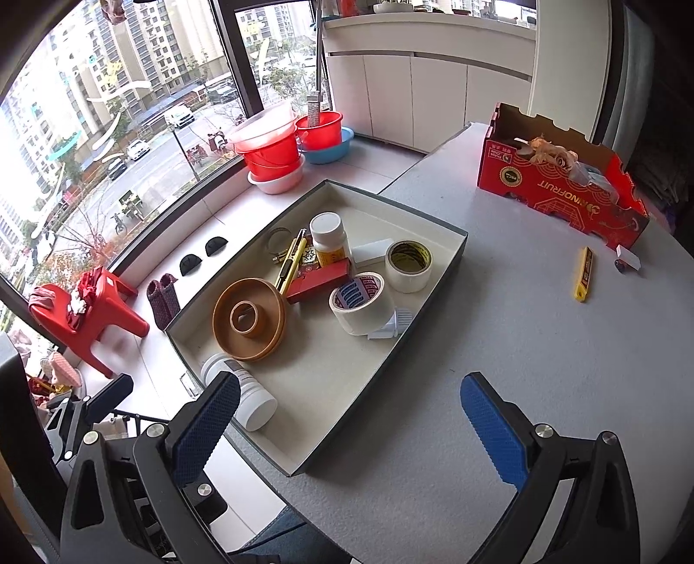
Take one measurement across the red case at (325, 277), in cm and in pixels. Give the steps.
True span ~ 6.9 cm
Endpoints: (286, 294), (350, 267)
Span in pixels = sqrt((350 - 286)**2 + (294 - 267)**2) = 69 px
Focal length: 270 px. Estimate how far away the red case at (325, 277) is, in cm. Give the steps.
Depth = focal length * true span / span in pixels = 270 * 6.9 / 69 = 27.0 cm
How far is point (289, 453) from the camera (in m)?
0.20
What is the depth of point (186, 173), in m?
1.16
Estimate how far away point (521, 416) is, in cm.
7.1
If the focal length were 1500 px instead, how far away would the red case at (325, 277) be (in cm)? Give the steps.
Depth = focal length * true span / span in pixels = 1500 * 6.9 / 69 = 150.0 cm
